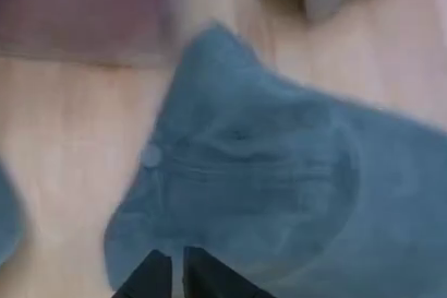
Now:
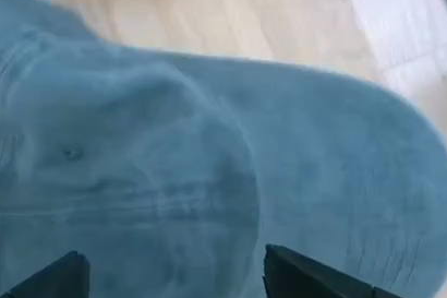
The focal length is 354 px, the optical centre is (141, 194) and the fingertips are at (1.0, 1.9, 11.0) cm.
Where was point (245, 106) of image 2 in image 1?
[362, 130]
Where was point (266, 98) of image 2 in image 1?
[377, 130]
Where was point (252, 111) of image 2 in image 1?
[366, 134]
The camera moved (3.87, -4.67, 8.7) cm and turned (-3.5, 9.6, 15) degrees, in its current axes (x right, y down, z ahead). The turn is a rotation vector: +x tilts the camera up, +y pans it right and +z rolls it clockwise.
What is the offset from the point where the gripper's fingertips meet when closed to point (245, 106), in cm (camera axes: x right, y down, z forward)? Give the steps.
Same point in image 1: (362, 130)
Lens distortion: small
With the camera's turn undone = (362, 130) rotated by (3.5, -9.6, -15) degrees = (266, 69)
Shift in y = 69 - 106 = -37 px
Pixels from centre = 69 - 194 = -125 px
Depth = (focal length * move down - pixels from centre * move ahead) / shift = (354 * (-4.67) - (-125) * 8.7) / (-37) = (-1653.18 - (-1087.5)) / (-37) = -565.68 / (-37) = 15.3 cm
Right of the camera = (x - centre x) * depth / focal length = (245 - 141) * 15.3 / 354 = 4.5 cm
Down from the camera = (y - centre y) * depth / focal length = (106 - 194) * 15.3 / 354 = -3.8 cm
Offset = (right, down, depth) - fingertips = (4.5, -3.8, 15.3) - (1.0, 1.9, 11.0) = (3.5, -5.7, 4.3) cm
Is that point where the fingertips would close? no
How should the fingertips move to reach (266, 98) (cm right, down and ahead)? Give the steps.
Same point in image 1: (377, 130)
Lens distortion: small
With the camera's turn undone = (377, 130) rotated by (3.5, -9.6, -15) degrees = (278, 66)
Shift in y = 66 - 98 = -32 px
Pixels from centre = 66 - 194 = -128 px
Depth = (focal length * move down - pixels from centre * move ahead) / shift = (354 * (-4.67) - (-128) * 8.7) / (-32) = (-1653.18 - (-1113.6)) / (-32) = -539.58 / (-32) = 16.9 cm
Right of the camera = (x - centre x) * depth / focal length = (266 - 141) * 16.9 / 354 = 6.0 cm
Down from the camera = (y - centre y) * depth / focal length = (98 - 194) * 16.9 / 354 = -4.6 cm
Offset = (right, down, depth) - fingertips = (6.0, -4.6, 16.9) - (1.0, 1.9, 11.0) = (5.0, -6.5, 5.9) cm
Is that point where the fingertips would close? no
